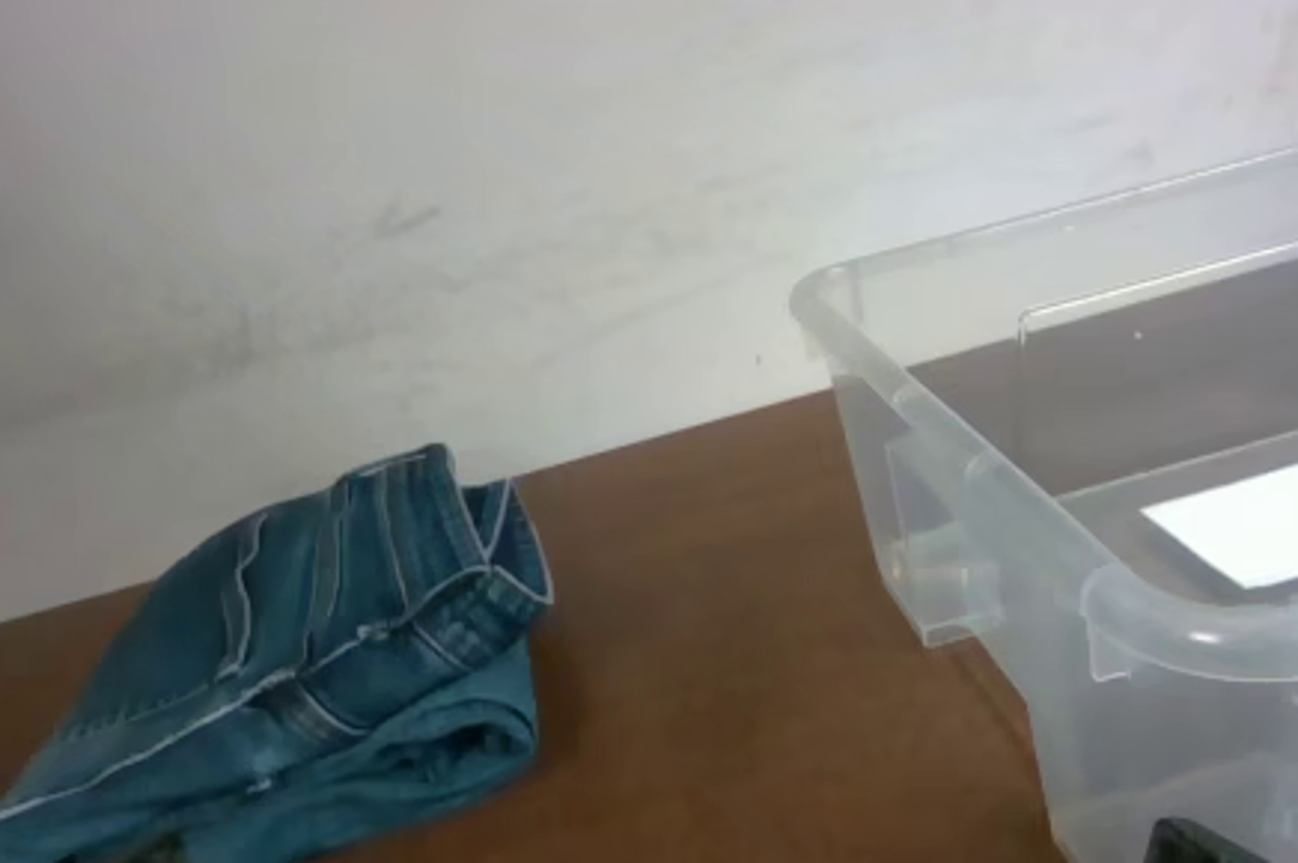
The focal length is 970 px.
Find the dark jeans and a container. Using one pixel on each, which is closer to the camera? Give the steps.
Dark jeans: at (305, 709), depth ≈ 35.6 cm
Container: at (1105, 355), depth ≈ 41.6 cm
Depths: 35.6 < 41.6
Closer: dark jeans
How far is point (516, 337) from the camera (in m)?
0.591
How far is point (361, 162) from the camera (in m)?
0.534
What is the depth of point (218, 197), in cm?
53.0
